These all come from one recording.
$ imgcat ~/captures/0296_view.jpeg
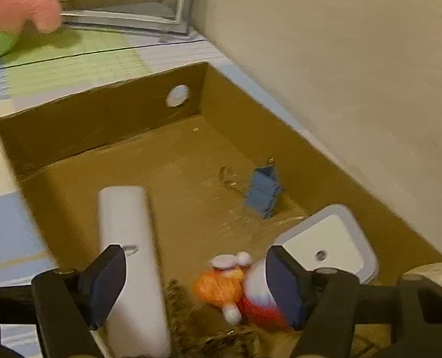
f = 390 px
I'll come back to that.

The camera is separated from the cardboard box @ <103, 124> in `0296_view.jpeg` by 334 millimetres.
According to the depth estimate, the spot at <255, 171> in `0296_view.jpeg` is 308 millimetres from the camera.
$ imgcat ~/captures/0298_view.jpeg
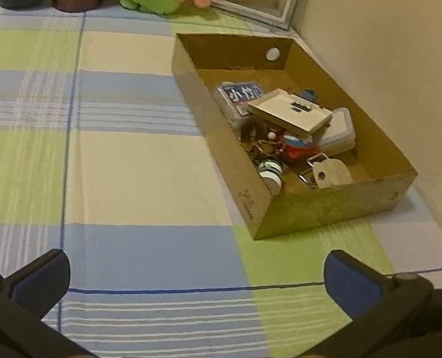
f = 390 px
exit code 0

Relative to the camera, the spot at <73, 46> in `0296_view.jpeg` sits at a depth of 472 millimetres.
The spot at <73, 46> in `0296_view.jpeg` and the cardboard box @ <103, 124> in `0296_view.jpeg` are 209 millimetres apart.
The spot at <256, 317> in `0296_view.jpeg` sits 242 millimetres from the camera.
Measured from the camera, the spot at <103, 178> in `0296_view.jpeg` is 322 millimetres away.
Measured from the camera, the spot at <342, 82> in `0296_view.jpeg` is 379 millimetres away.
